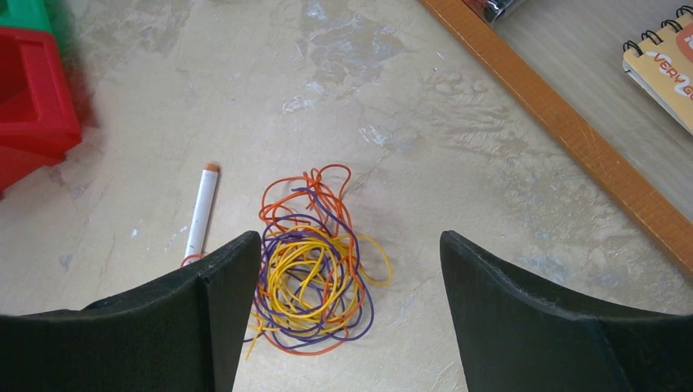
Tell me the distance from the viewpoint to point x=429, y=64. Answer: 286 millimetres
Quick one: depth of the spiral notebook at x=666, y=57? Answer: 219 millimetres
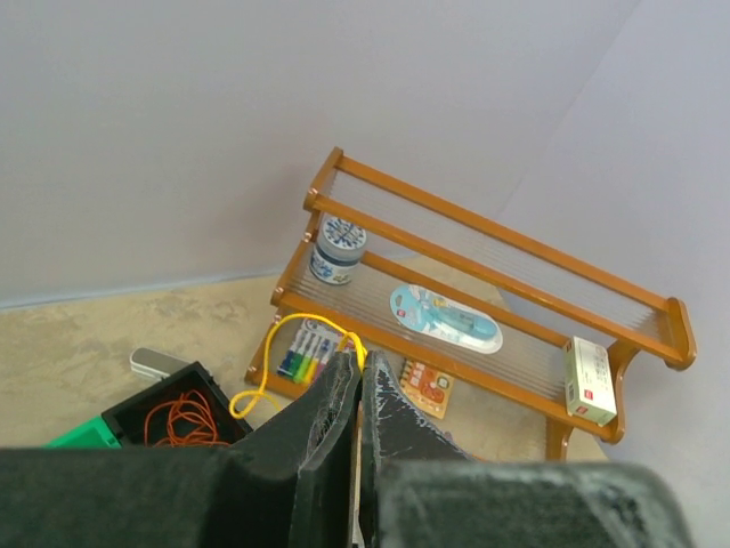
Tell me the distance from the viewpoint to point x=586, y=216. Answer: 834 millimetres
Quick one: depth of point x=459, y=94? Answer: 704 millimetres
